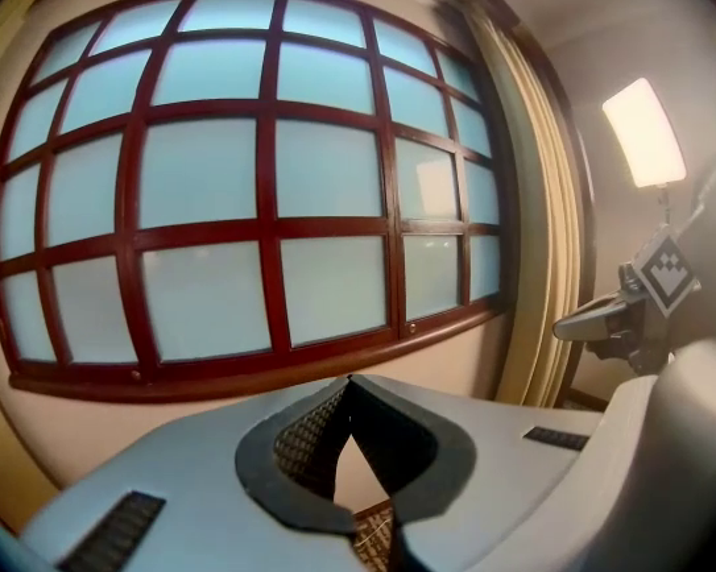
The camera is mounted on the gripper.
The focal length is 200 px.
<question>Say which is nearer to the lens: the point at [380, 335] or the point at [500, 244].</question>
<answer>point at [380, 335]</answer>
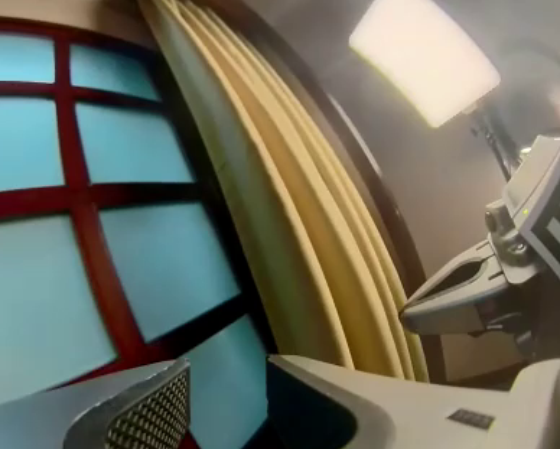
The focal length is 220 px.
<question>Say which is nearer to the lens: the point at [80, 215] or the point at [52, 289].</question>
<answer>point at [52, 289]</answer>
